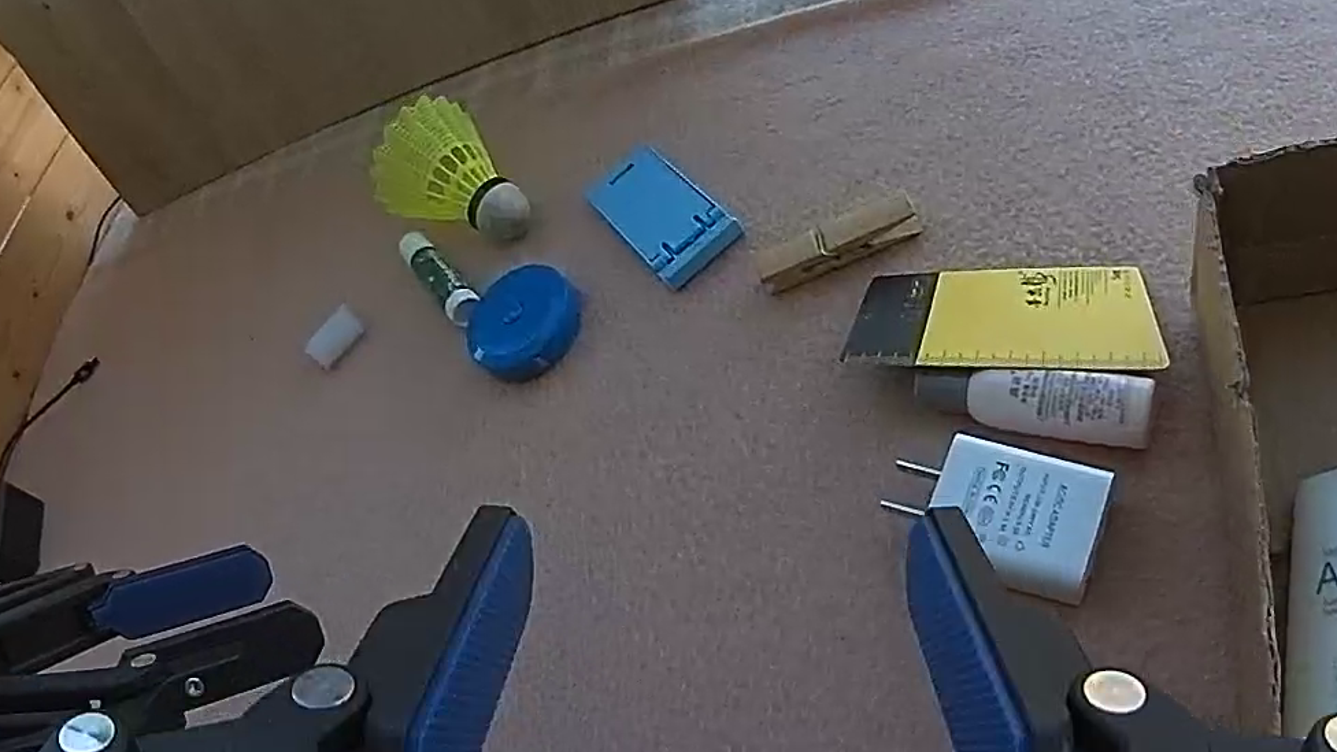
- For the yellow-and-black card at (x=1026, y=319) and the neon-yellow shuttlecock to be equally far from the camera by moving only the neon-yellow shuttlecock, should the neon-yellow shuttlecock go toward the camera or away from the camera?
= toward the camera
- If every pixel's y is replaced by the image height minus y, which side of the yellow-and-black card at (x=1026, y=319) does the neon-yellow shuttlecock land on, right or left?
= left
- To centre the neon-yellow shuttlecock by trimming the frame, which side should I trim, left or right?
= right
